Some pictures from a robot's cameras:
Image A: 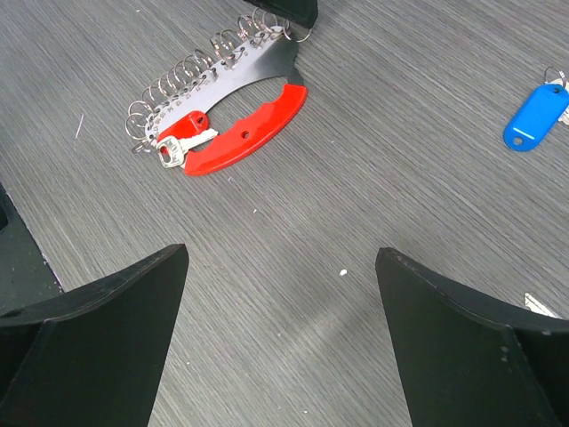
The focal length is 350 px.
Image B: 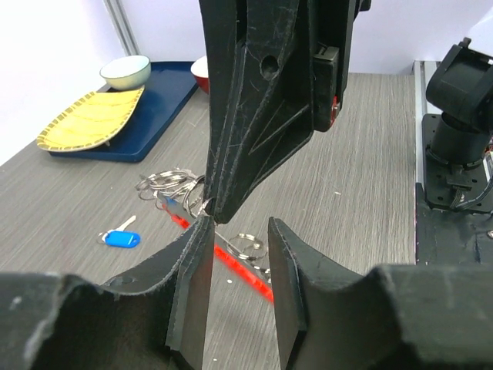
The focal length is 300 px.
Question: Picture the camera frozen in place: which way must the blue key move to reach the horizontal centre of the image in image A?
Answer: Left

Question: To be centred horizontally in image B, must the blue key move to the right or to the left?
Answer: Right

